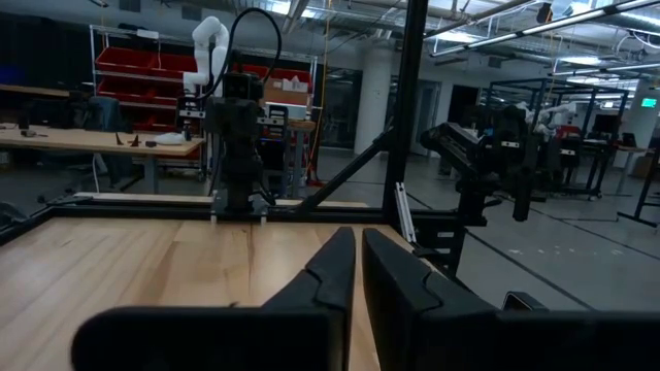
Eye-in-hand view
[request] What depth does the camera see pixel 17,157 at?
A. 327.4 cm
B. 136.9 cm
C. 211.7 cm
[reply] A. 327.4 cm
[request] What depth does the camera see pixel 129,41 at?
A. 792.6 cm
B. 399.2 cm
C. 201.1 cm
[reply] B. 399.2 cm
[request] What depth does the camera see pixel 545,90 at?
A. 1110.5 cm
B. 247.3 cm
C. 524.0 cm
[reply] C. 524.0 cm
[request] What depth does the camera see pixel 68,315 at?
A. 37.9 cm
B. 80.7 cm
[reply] A. 37.9 cm
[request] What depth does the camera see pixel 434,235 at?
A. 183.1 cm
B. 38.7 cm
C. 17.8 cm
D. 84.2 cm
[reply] D. 84.2 cm
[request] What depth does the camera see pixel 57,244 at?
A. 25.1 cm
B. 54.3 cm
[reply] B. 54.3 cm
